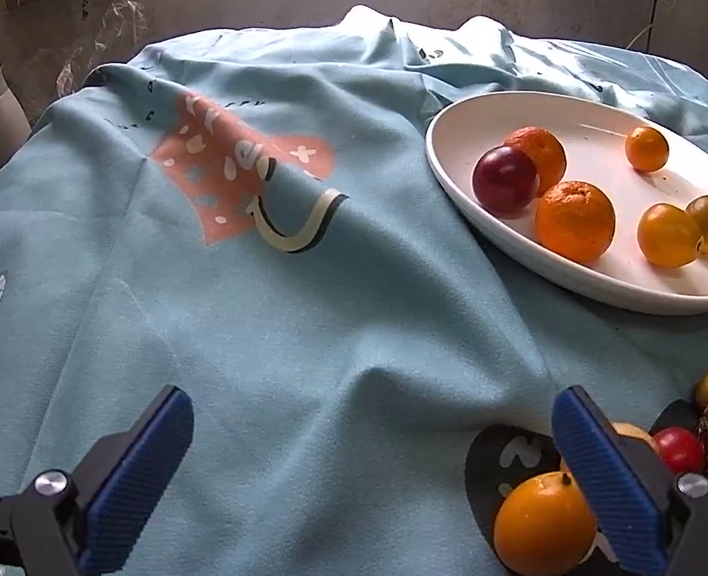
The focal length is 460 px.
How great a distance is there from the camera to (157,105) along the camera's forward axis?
0.33 metres

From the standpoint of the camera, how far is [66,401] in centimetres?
16.5

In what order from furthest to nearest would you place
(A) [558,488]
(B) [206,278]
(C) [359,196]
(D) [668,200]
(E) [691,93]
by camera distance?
(E) [691,93]
(D) [668,200]
(C) [359,196]
(B) [206,278]
(A) [558,488]

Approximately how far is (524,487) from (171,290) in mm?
175

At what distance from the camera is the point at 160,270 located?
0.708 ft

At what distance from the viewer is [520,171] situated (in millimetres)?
243

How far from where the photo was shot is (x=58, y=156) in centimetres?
28.3

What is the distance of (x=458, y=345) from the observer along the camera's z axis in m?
0.18

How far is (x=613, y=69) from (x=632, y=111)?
19.2 cm

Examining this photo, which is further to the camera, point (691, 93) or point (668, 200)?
point (691, 93)

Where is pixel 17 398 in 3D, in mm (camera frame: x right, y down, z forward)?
(-154, 53, 162)

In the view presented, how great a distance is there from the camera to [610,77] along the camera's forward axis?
47.2 centimetres

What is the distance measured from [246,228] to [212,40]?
1.383ft

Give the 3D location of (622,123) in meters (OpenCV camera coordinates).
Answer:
(0.236, -0.142, 0.332)

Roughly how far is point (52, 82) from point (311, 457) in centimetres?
129.0

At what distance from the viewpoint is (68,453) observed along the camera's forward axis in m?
0.15

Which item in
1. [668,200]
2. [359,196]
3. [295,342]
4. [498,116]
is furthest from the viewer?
[498,116]

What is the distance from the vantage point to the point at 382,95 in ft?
1.09

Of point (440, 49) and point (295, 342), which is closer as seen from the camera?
point (295, 342)

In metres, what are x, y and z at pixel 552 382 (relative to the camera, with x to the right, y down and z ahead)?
(0.080, 0.039, 0.170)

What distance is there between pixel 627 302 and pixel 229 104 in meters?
0.32

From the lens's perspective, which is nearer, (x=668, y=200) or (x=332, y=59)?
(x=668, y=200)

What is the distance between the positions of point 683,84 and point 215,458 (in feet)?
2.27
